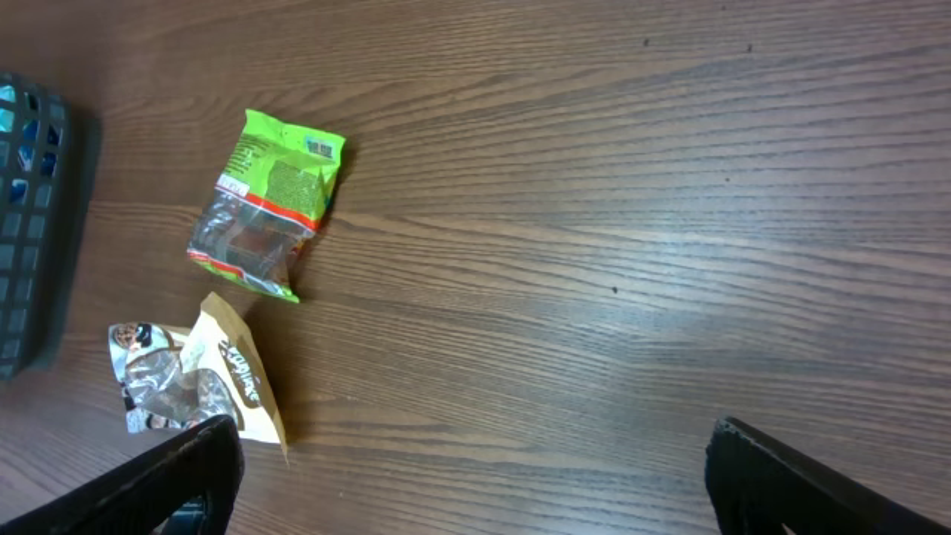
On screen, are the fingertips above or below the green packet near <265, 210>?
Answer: Below.
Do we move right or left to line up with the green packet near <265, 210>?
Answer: Left.
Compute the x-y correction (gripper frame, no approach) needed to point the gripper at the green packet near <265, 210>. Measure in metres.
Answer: Left: 0.189 m and down: 0.064 m.
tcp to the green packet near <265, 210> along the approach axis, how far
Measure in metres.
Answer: 0.344 m.
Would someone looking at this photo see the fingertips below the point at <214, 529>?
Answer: No.
